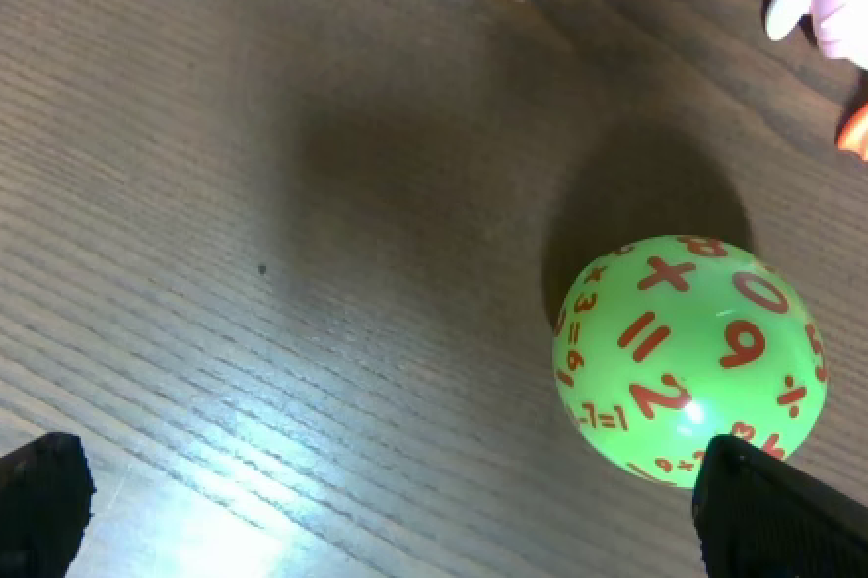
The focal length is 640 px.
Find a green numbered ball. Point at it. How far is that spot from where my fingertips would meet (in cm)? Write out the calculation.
Where the fingertips would meet: pixel (375, 470), depth ≈ 9.5 cm
Green numbered ball: pixel (689, 363), depth ≈ 14.4 cm
Ahead = object depth − fingertip depth = 14.4 − 9.5 = 4.9 cm
Right of the fingertips ≈ 7.0 cm
Down from the fingertips ≈ -0.7 cm
Distance = √(ahead² + right² + down²) = √(4.9² + 7.0² + (-0.7)²) = 8.6 cm
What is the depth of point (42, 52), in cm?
20.7
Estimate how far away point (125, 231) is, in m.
0.21
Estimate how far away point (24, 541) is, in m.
0.08
